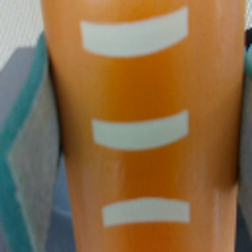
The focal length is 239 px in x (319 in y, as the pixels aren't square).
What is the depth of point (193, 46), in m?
0.06
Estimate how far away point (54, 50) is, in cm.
6.8
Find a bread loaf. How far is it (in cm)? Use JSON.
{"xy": [138, 118], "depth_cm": 6.3}
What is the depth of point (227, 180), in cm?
7.8
